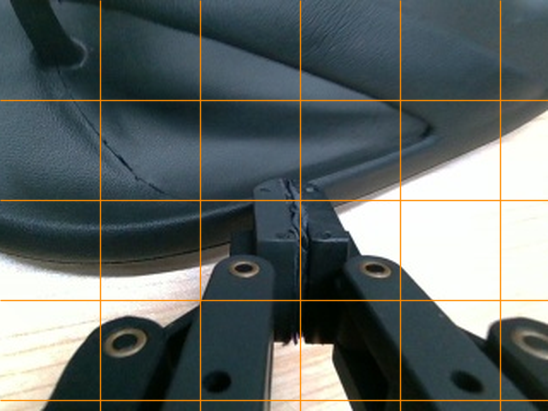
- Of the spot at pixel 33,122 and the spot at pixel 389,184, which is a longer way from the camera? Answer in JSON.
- {"value": "spot at pixel 389,184"}
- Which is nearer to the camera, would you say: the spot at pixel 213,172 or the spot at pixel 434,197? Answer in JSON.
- {"value": "spot at pixel 213,172"}
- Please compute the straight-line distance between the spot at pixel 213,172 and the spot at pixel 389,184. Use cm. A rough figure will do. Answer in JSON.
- {"value_cm": 8}
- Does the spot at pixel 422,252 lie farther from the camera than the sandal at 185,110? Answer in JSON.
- {"value": true}
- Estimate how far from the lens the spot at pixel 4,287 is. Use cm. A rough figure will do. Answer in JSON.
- {"value_cm": 10}
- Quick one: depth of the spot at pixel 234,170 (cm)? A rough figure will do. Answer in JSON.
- {"value_cm": 11}
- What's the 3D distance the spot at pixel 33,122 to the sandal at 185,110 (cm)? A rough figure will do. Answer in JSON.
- {"value_cm": 4}
